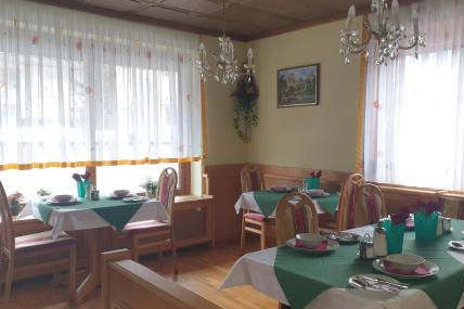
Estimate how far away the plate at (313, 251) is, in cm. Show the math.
Endpoints: (286, 246), (339, 247)
True size: about 26.8 cm
Size in the image = sqrt((339 - 286)^2 + (247 - 246)^2) = 53 px
Focal length: about 420 px
Distance = focal length * true size / size in the image = 420 * 26.8 / 53 = 212.4 cm
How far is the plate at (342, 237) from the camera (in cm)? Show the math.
Endpoints: (320, 233), (358, 235)
True size: about 21.3 cm
Size in the image = sqrt((358 - 320)^2 + (235 - 233)^2) = 38 px
Distance = focal length * true size / size in the image = 420 * 21.3 / 38 = 235.4 cm
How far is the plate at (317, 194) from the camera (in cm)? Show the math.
Endpoints: (306, 194), (329, 193)
True size: about 22.5 cm
Size in the image = sqrt((329 - 306)^2 + (194 - 193)^2) = 23 px
Distance = focal length * true size / size in the image = 420 * 22.5 / 23 = 410.9 cm
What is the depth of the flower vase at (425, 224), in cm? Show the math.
Endpoints: (424, 212), (424, 241)
True size: about 16.7 cm
Size in the image = 241 - 212 = 29 px
Distance = focal length * true size / size in the image = 420 * 16.7 / 29 = 241.9 cm
